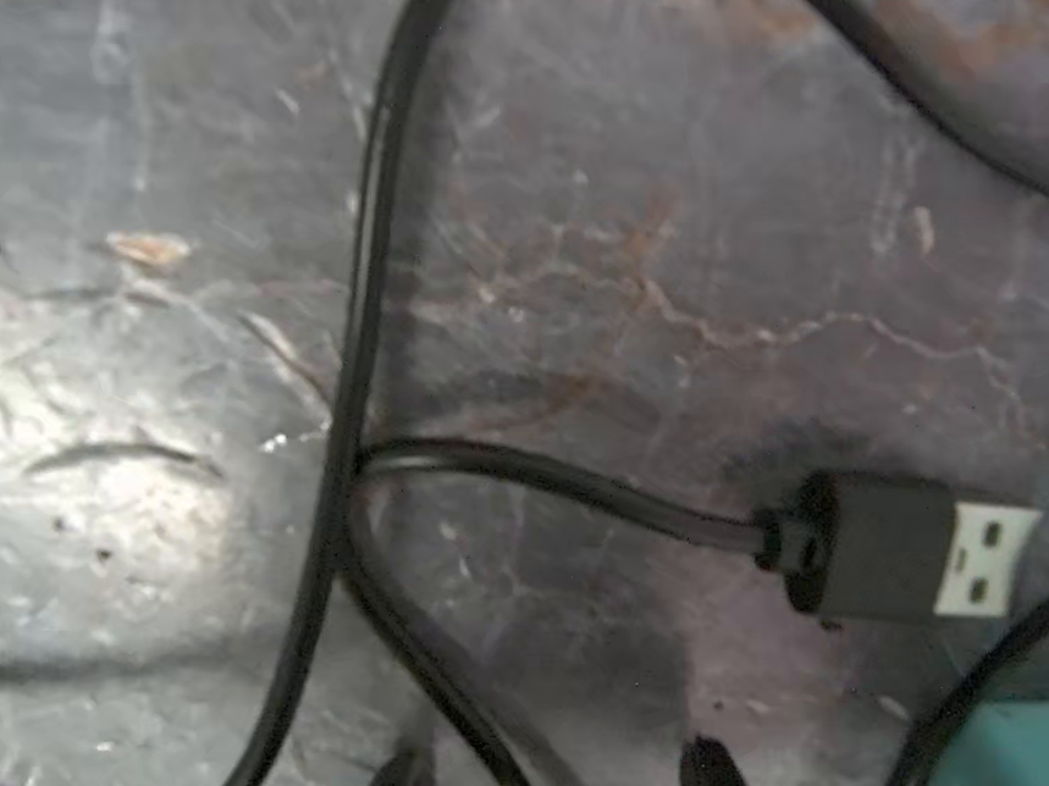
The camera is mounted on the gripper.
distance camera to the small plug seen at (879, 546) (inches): 3.5
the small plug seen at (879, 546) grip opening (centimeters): 1.6
